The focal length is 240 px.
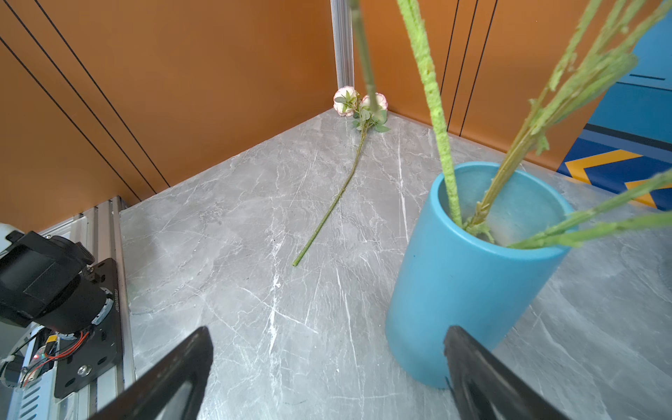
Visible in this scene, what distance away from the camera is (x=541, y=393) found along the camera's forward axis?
0.781ft

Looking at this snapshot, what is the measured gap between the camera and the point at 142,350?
12.50 inches

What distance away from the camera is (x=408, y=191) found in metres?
0.460

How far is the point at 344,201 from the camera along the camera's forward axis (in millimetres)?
462

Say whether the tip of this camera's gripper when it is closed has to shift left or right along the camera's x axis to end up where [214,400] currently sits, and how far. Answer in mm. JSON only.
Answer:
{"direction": "left", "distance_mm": 128}

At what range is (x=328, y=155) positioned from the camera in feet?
1.912

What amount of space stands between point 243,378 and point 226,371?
0.024m

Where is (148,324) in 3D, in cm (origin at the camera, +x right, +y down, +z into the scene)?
(-26.0, 16.6, 34.2)

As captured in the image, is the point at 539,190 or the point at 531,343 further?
the point at 531,343

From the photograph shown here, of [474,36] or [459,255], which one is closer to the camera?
[459,255]

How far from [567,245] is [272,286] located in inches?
13.13

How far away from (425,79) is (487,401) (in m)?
0.129

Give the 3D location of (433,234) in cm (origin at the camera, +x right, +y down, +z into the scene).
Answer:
(6.2, 1.8, 14.0)

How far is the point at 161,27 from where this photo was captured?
0.488 meters

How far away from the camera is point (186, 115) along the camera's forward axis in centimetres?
58.8

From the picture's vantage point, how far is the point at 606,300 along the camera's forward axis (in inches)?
11.31

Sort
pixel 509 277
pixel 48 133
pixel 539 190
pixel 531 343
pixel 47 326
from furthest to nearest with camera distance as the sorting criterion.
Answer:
pixel 48 133 → pixel 47 326 → pixel 531 343 → pixel 539 190 → pixel 509 277

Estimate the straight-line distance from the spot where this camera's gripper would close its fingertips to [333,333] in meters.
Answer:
0.233

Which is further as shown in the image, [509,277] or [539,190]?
[539,190]

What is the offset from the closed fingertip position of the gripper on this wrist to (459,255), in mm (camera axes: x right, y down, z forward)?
(71, -24, 32)

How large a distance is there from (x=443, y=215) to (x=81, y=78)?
0.671 metres

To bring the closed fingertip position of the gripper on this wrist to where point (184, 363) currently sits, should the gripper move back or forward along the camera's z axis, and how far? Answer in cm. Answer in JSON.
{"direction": "back", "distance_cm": 1.7}

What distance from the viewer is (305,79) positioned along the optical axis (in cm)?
73.4

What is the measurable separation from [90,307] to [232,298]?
191 mm

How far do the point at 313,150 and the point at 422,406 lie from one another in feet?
1.652

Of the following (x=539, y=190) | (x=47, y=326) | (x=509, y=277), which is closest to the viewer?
(x=509, y=277)

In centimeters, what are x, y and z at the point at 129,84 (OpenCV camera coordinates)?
(-42.1, -23.5, 49.9)
